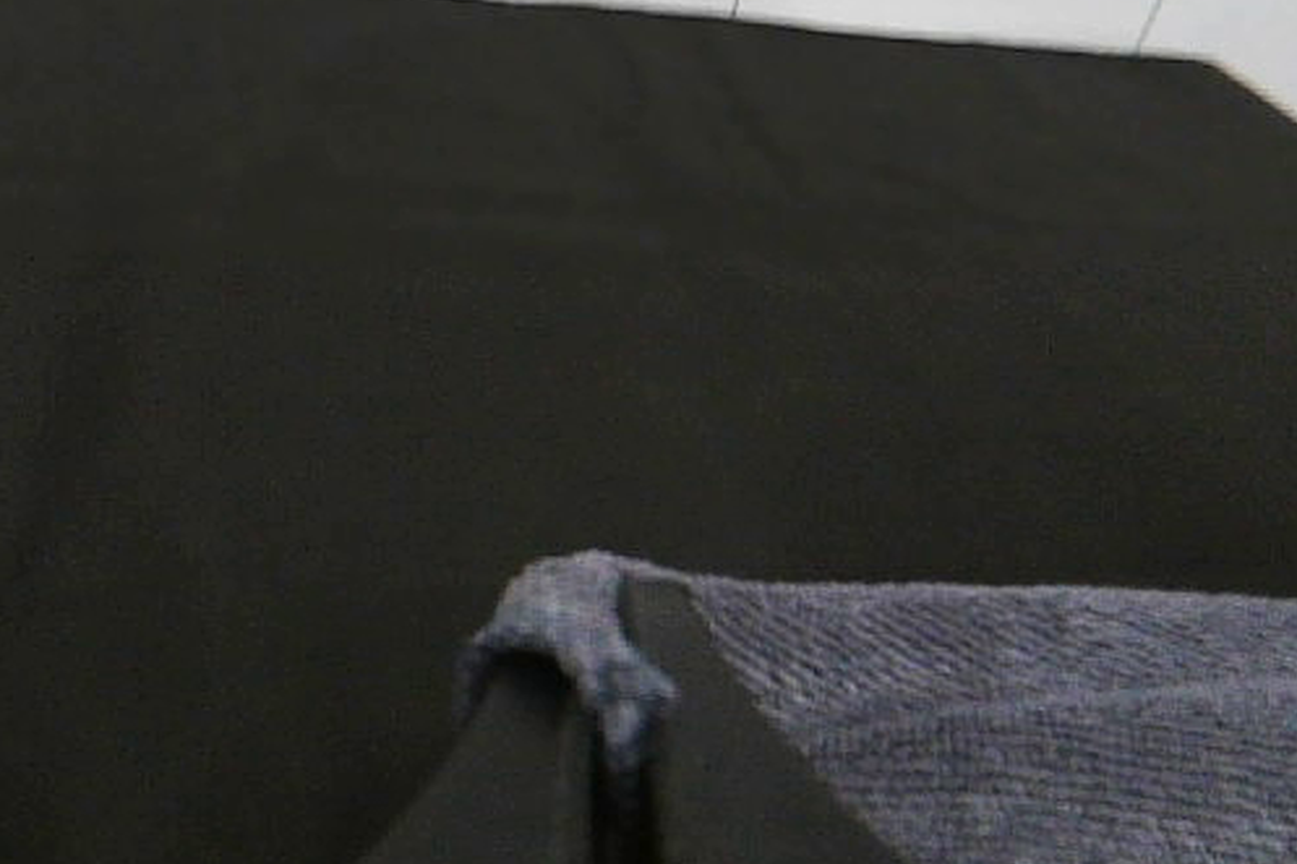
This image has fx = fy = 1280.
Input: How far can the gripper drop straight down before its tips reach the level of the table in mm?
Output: I'd estimate 241 millimeters.
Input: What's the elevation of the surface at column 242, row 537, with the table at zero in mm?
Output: It's 0 millimeters up.
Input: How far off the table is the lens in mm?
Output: It's 334 millimeters up.
